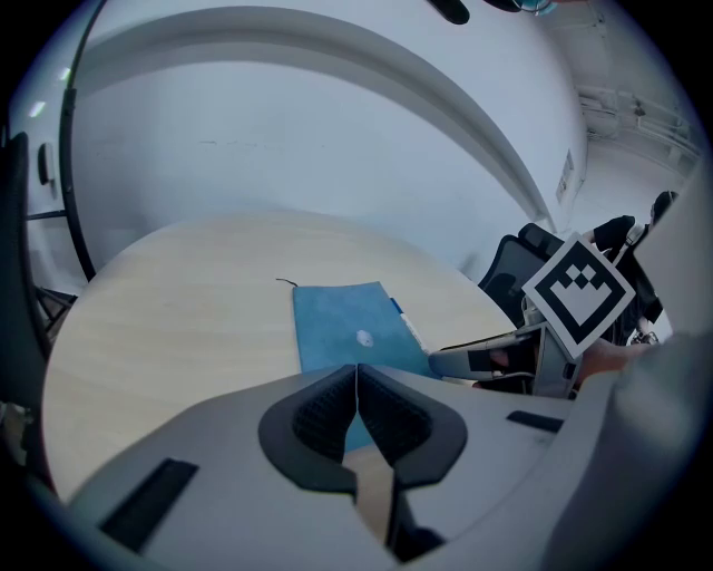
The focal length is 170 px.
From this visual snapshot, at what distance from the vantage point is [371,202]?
0.790 meters

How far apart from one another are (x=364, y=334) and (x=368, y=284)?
112mm

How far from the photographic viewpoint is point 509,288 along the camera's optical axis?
0.953m

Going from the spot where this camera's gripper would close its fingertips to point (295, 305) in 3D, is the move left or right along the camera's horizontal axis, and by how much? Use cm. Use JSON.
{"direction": "left", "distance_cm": 9.4}

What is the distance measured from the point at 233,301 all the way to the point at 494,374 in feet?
1.007

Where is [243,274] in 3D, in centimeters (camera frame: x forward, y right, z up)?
(25.3, -19.0, 1.4)

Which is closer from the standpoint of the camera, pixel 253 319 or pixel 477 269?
pixel 253 319

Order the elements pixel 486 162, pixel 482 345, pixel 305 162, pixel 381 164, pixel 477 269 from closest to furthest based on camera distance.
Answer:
pixel 482 345 < pixel 305 162 < pixel 381 164 < pixel 486 162 < pixel 477 269

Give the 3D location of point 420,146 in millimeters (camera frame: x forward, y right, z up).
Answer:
(684, 324, 691)

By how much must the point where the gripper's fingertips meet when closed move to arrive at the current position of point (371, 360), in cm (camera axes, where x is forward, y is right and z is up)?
(7.6, 1.0, -3.8)

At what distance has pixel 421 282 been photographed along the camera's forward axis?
417 mm

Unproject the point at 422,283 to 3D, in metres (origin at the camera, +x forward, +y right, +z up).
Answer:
(0.412, 0.169, -0.002)

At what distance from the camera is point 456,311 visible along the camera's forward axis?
0.345 metres

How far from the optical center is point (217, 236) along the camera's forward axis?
330 millimetres

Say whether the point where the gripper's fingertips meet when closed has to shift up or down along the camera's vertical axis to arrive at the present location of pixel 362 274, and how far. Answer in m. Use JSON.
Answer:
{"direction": "up", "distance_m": 0.071}

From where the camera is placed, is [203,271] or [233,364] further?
[203,271]

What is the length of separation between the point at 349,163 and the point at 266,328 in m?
0.750

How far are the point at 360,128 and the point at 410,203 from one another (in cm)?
45.9

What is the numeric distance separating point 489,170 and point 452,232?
0.549 metres

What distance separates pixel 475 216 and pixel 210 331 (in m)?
1.517

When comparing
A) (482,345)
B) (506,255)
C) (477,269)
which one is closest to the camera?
(482,345)

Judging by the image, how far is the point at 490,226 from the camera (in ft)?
3.951

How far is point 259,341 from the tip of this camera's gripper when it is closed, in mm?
133

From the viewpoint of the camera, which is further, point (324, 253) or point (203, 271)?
point (324, 253)

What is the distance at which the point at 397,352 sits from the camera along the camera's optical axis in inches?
8.08

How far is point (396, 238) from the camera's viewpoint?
74.5 centimetres

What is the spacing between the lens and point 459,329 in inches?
11.52
